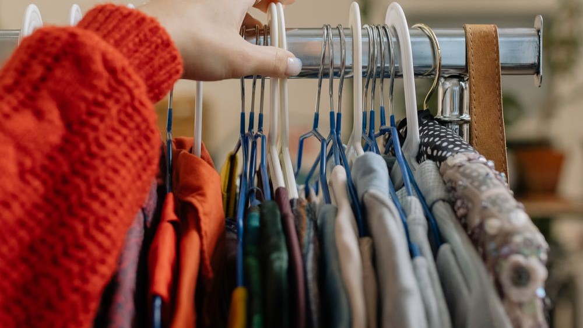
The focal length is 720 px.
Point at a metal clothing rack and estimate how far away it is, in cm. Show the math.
Location: (453, 62)
Opposite edges: (248, 41), (541, 66)
Apparent span = √((541 − 248)² + (66 − 41)²) = 294 px
Real span ≈ 27.9 cm
Distance = focal length × real span ÷ apparent span = 720 × 27.9 ÷ 294 = 68.3 cm
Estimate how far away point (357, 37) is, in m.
0.659
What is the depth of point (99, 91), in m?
0.494
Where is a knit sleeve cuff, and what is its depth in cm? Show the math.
Location: (138, 45)
Opposite edges: (96, 6), (175, 80)
Apparent span = √((175 − 96)² + (80 − 6)²) = 108 px
Real span ≈ 7.9 cm
Distance = focal length × real span ÷ apparent span = 720 × 7.9 ÷ 108 = 52.7 cm
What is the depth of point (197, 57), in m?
0.601
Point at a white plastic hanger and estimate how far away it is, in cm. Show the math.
Location: (198, 121)
Opposite edges: (197, 155), (199, 81)
Apparent span = √((199 − 197)² + (155 − 81)²) = 74 px
Real span ≈ 7.1 cm
Distance = focal length × real span ÷ apparent span = 720 × 7.1 ÷ 74 = 69.1 cm
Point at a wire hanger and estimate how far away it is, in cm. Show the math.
Location: (243, 180)
Opposite edges: (239, 285), (243, 26)
Apparent span = √((243 − 239)² + (285 − 26)²) = 259 px
Real span ≈ 22.2 cm
Distance = focal length × real span ÷ apparent span = 720 × 22.2 ÷ 259 = 61.7 cm
